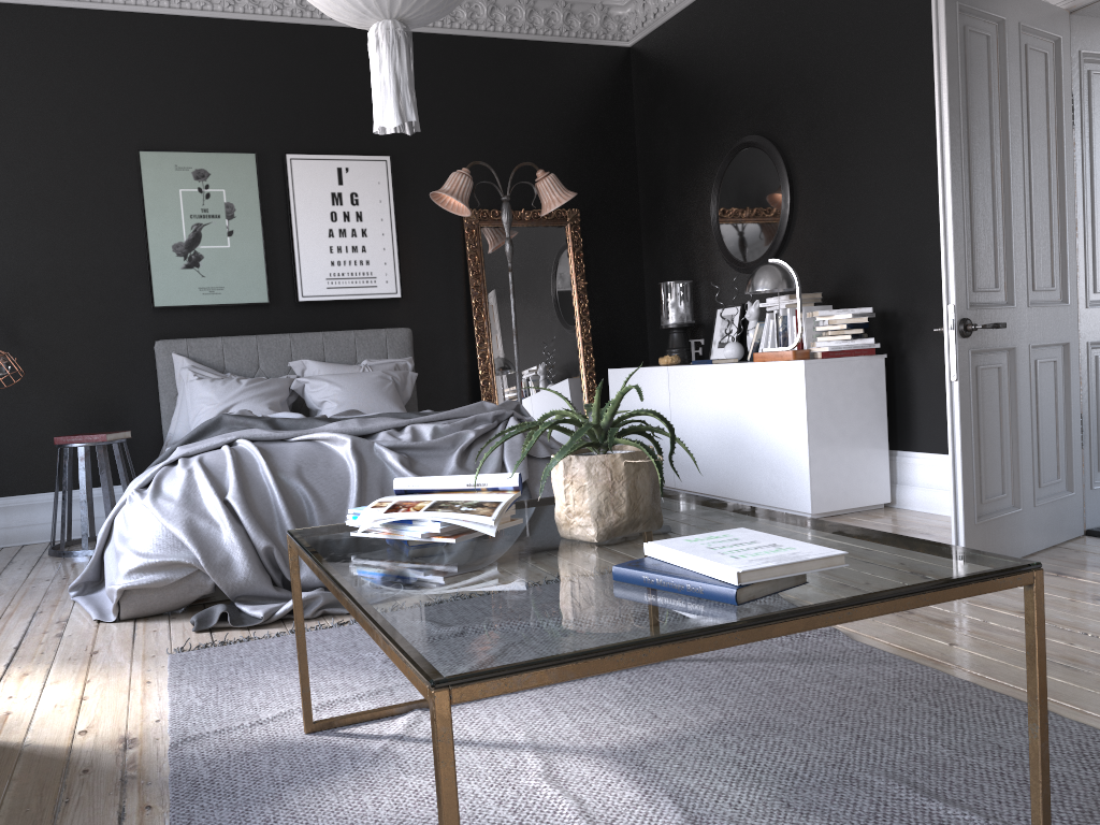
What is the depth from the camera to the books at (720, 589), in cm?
166.3
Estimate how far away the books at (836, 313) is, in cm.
543.0
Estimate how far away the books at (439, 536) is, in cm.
224.9
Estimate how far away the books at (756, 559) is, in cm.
168.2
